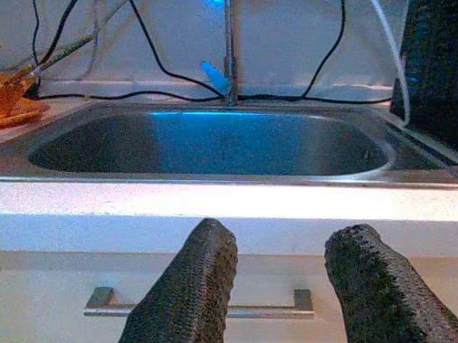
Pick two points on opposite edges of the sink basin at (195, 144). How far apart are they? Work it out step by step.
Actual size ≈ 54.3 cm
Endpoints: (8, 141), (430, 148)
Size in the image = √((430 - 8)² + (148 - 141)²) = 422 px
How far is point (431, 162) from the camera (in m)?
0.418
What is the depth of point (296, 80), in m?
0.750
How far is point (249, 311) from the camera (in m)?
0.307
